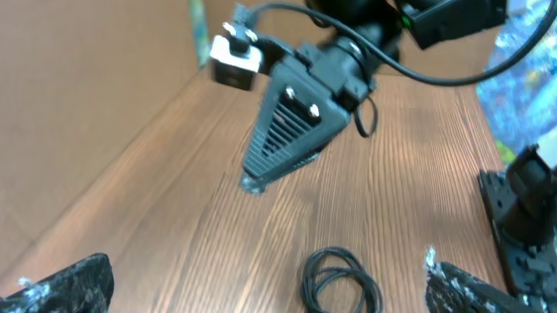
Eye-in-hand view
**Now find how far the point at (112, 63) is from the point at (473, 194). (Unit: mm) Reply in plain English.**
The 3D distance between the point at (473, 194) and the point at (112, 63) comes to 754 mm.

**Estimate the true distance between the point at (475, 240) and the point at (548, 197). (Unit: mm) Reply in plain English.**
A string stretched from the point at (475, 240) to the point at (548, 197) would measure 152 mm.

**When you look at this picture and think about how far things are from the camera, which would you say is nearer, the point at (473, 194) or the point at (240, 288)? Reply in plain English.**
Of the point at (473, 194) and the point at (240, 288), the lower depth value goes to the point at (240, 288).

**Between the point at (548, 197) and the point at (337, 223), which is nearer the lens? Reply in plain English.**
Out of the point at (337, 223) and the point at (548, 197), closest to the camera is the point at (548, 197).

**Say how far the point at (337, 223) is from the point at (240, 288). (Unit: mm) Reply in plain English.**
A straight line from the point at (337, 223) to the point at (240, 288) would be 195 mm long.

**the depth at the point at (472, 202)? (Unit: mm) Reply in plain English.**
In camera coordinates, the point at (472, 202) has a depth of 577 mm.

